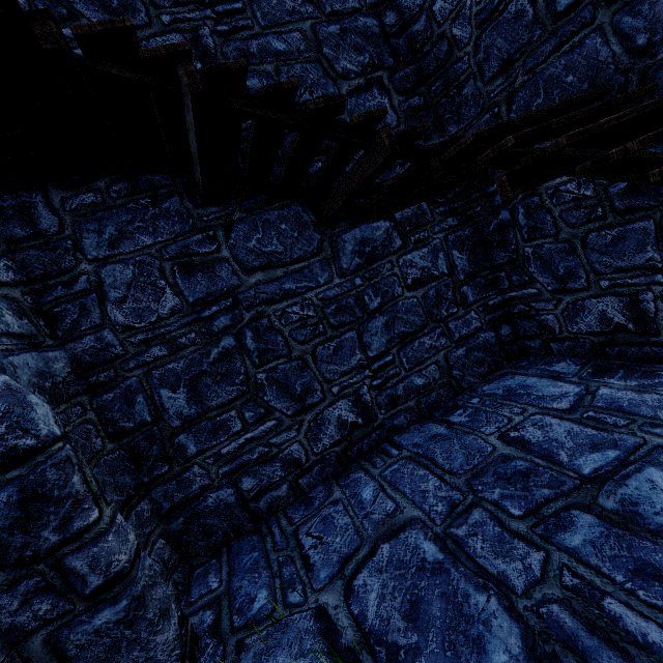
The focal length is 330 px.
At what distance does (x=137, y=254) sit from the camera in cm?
391

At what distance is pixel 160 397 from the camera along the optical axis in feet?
13.1

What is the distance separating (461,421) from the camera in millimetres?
4652

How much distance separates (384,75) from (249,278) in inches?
145

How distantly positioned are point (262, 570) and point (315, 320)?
296cm

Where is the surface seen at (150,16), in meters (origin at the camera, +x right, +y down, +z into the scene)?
(-2.16, -3.76, 3.95)

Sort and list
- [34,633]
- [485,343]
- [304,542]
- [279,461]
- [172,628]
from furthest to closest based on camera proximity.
[485,343], [279,461], [304,542], [172,628], [34,633]

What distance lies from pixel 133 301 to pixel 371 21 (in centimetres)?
521

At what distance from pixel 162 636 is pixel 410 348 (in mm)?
4151

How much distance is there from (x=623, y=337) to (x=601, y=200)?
5.74 feet

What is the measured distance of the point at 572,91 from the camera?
3.59 m

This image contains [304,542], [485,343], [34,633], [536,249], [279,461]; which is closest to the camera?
[34,633]

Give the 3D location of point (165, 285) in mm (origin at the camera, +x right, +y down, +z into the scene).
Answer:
(-2010, -557, 4008)

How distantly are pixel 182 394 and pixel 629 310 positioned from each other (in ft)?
18.2

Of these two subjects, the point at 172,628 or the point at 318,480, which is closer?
the point at 172,628

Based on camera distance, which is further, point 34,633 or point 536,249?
point 536,249

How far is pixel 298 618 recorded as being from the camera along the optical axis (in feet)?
9.37

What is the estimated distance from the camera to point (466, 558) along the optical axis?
2729mm

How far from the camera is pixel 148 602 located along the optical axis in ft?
8.54

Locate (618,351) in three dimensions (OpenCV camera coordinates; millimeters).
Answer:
(3777, 265, 4355)

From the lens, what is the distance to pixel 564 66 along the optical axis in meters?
3.55

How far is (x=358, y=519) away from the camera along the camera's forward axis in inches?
145
